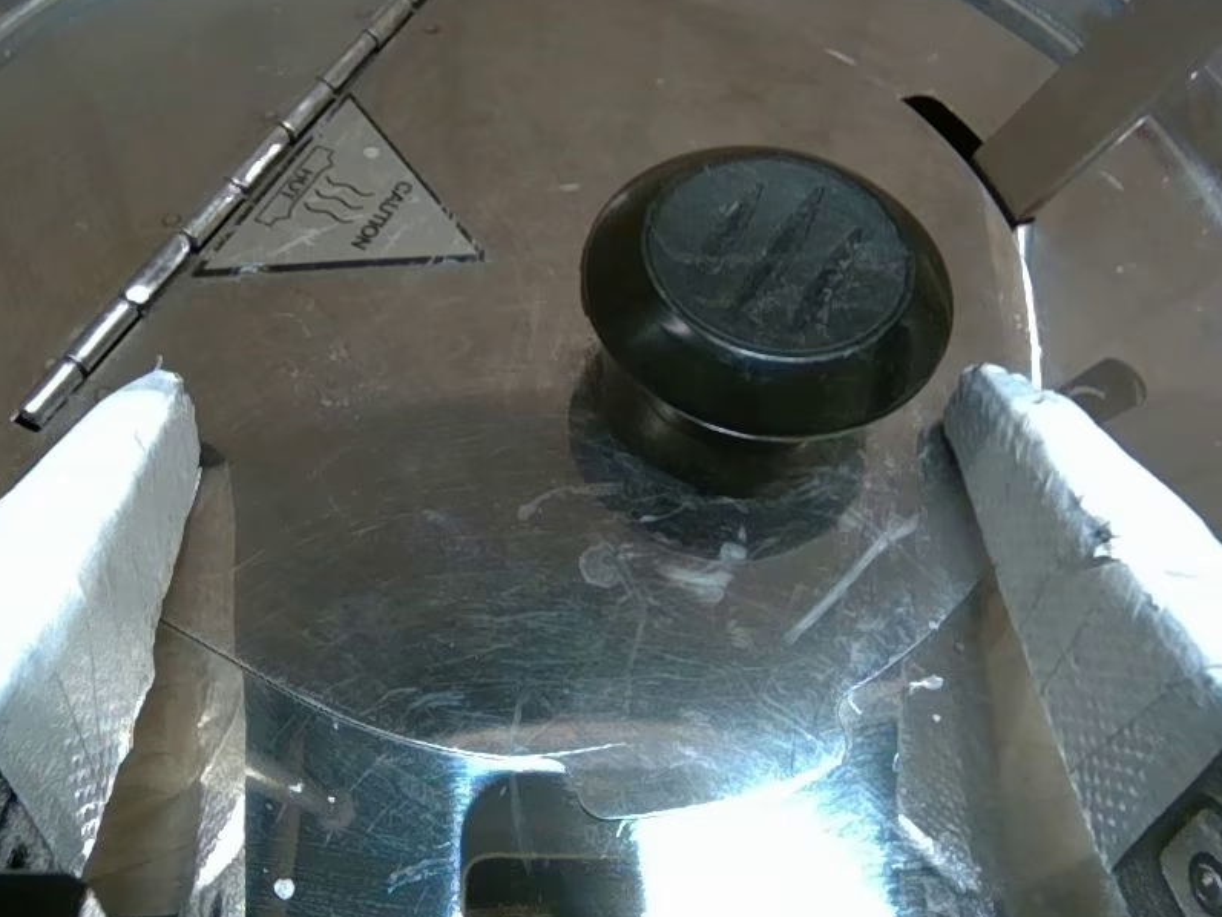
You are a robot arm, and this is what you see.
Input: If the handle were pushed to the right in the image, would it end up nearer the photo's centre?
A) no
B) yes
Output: A
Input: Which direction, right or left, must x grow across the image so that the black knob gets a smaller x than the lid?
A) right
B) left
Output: B
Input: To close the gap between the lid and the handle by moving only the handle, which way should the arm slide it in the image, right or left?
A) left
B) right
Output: A
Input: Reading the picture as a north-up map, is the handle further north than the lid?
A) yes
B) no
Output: A
